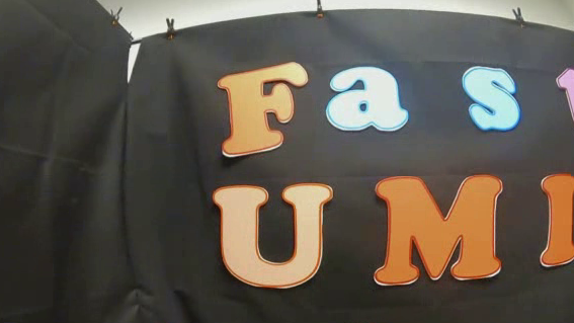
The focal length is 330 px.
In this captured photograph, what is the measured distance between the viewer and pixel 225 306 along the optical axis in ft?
2.586

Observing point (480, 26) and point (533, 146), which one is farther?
point (480, 26)

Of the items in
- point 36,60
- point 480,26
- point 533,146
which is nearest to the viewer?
point 36,60

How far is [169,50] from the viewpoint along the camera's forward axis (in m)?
1.039

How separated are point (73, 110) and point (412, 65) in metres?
0.943

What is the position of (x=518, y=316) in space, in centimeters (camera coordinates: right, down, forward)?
(67.7, 47.0, 64.0)

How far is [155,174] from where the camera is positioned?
0.907 meters

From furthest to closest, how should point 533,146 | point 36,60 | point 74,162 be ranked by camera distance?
point 533,146 > point 74,162 > point 36,60

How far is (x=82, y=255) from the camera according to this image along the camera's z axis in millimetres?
621

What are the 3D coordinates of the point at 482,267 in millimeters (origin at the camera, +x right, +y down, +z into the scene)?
(522, 300, 696)

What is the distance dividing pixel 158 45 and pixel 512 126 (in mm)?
1198

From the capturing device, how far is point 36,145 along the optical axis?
536mm

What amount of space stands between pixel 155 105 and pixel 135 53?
0.963 feet

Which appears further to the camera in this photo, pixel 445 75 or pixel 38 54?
pixel 445 75

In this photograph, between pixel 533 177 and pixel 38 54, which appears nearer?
pixel 38 54

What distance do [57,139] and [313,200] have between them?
651 millimetres

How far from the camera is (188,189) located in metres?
0.891

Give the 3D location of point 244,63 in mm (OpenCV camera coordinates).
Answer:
(-130, -358, 985)

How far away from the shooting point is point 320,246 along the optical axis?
78.2 cm

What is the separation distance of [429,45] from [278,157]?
630 mm

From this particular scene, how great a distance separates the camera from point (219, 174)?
884 mm

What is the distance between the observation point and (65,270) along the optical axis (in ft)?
1.809

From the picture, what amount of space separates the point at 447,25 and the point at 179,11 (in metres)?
1.677
